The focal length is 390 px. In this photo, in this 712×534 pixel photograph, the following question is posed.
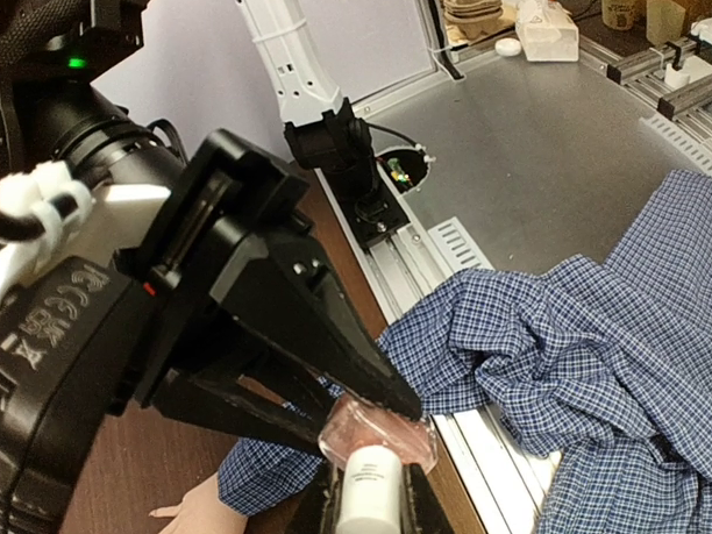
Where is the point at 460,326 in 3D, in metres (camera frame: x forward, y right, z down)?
(0.319, 0.087, 0.050)

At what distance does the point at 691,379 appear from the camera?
0.737 feet

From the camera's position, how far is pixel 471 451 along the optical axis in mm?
316

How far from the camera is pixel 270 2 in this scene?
1.028ft

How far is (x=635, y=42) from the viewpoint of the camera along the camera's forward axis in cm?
168.6

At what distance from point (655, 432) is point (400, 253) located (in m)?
0.329

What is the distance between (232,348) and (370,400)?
55 mm

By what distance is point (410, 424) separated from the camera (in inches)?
4.58

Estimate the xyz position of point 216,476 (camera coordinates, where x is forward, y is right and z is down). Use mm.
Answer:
(338, -141, 209)

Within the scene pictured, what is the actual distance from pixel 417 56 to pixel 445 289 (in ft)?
1.596

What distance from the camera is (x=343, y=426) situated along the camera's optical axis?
0.112m

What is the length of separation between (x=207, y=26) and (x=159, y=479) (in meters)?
0.614

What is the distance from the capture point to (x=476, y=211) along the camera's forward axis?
1.487 ft

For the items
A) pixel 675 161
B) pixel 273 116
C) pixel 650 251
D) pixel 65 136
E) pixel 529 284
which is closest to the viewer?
pixel 65 136

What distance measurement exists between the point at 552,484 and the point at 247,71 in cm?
64.4

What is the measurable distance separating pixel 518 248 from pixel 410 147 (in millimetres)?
233

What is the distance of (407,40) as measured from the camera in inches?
23.65

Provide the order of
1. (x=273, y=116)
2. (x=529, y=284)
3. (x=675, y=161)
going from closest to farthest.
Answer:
(x=529, y=284), (x=675, y=161), (x=273, y=116)

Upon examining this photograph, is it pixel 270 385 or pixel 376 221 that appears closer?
pixel 270 385

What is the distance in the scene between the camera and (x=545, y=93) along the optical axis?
52.8 cm

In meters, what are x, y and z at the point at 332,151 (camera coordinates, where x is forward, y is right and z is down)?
(0.420, -0.027, -0.127)

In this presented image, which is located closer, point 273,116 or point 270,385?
point 270,385

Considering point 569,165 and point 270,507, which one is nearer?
point 270,507
